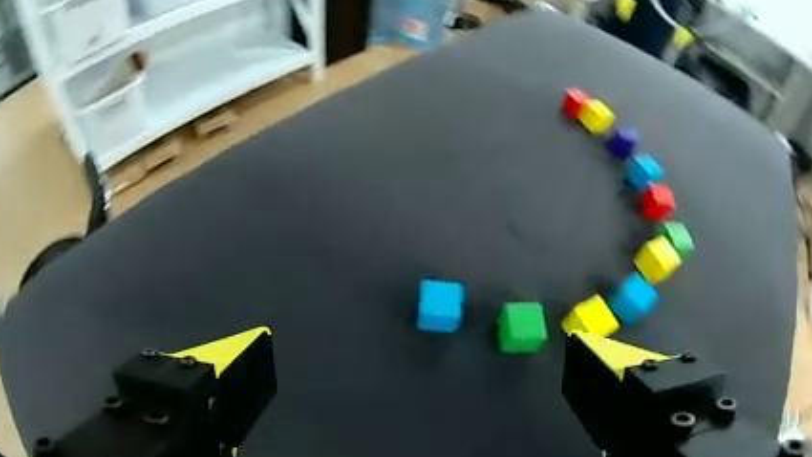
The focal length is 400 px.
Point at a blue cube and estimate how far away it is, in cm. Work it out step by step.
Position in the image: (440, 312)
Edge pixels: (438, 332), (442, 282)
Apparent span = sqrt((442 - 438)^2 + (332 - 282)^2) = 50 px
Physical span ≈ 4.0 cm
Distance = focal length * physical span / apparent span = 400 * 4.0 / 50 = 32.0 cm
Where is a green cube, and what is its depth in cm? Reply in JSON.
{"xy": [520, 327], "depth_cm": 28.7}
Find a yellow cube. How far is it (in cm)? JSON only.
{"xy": [656, 261], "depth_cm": 34.4}
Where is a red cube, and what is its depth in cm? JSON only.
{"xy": [656, 199], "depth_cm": 40.1}
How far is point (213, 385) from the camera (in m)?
0.071
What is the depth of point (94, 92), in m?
1.117
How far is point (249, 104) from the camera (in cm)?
170.7
